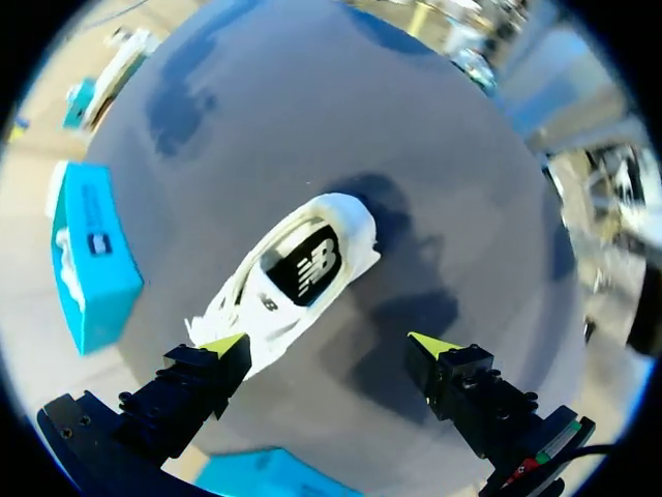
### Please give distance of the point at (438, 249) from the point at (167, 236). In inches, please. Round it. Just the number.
15

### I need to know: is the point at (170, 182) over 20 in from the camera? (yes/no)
No

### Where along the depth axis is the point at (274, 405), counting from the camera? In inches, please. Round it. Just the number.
11

